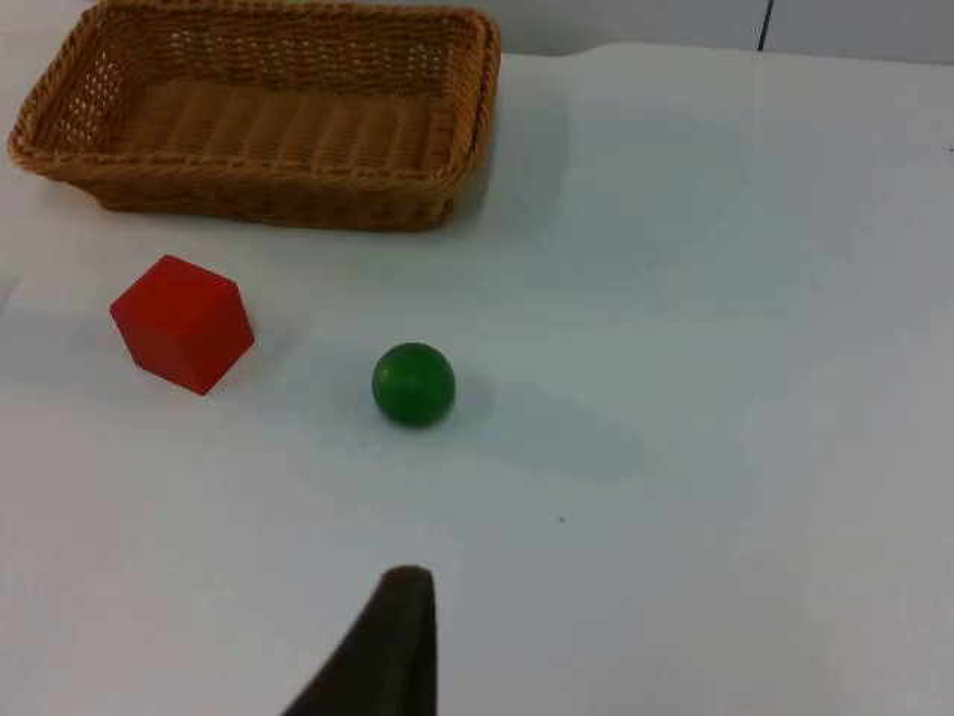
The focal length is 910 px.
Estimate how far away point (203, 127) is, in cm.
65.3
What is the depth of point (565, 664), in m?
0.402
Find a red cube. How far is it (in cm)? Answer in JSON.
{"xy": [182, 321], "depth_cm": 47.1}
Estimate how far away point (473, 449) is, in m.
0.476
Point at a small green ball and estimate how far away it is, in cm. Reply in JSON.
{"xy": [413, 384], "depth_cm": 46.2}
